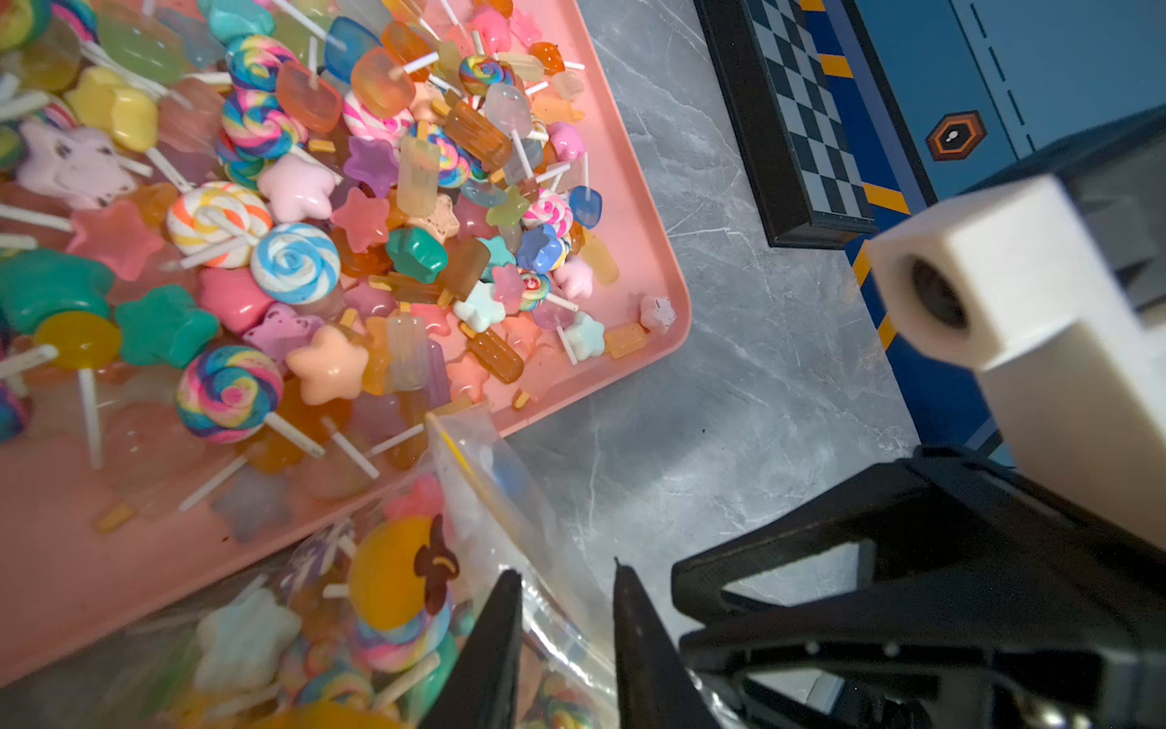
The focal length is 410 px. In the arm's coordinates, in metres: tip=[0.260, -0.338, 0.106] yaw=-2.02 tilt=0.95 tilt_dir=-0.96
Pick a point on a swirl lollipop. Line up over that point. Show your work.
Swirl lollipop: at (293, 259)
Where the gripper would land: (455, 556)
Gap right in the picture: about -0.069 m
Gap up in the picture: about 0.092 m
Picture right, in the arm's axes = (cos(yaw), sin(yaw)) = (cos(-2.02), sin(-2.02)) = (-0.434, -0.901)
Picture up, in the arm's axes = (-sin(yaw), cos(yaw)) = (0.901, -0.434)
Move = gap right * picture right + gap up * picture up = -0.069 * (-0.434, -0.901) + 0.092 * (0.901, -0.434) = (0.113, 0.022) m
Target = tip + move = (0.260, -0.338) + (0.113, 0.022) = (0.373, -0.316) m
Distance to move = sqrt(0.113^2 + 0.022^2) = 0.115 m
Lined up to begin with (within 0.02 m)? 0.115 >= 0.02, so no
